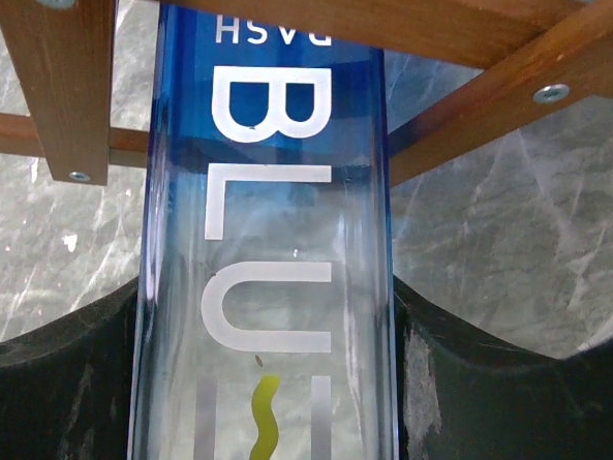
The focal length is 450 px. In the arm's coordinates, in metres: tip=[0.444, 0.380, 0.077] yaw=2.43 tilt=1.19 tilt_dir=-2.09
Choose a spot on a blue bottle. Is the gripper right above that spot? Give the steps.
Blue bottle: at (266, 376)
Where the gripper would land: (277, 275)
Error right in the image: about 0.023 m, ignoring height (the point only appears left of the landing spot because of the viewpoint)
Error up in the image: about -0.029 m
Image right, in the arm's axes = (cos(yaw), sin(yaw)) = (cos(2.43), sin(2.43)) = (-0.757, 0.653)
Image up, in the arm's axes = (-sin(yaw), cos(yaw)) = (-0.653, -0.757)
Move = error right * image right + error up * image up = 0.023 * (-0.757, 0.653) + (-0.029) * (-0.653, -0.757) = (0.002, 0.037) m
Goal = tip + move = (0.444, 0.380) + (0.002, 0.037) = (0.446, 0.417) m
Length of the move = sqrt(0.002^2 + 0.037^2) = 0.037 m
Lined up (within 0.02 m)? 0.037 >= 0.02, so no
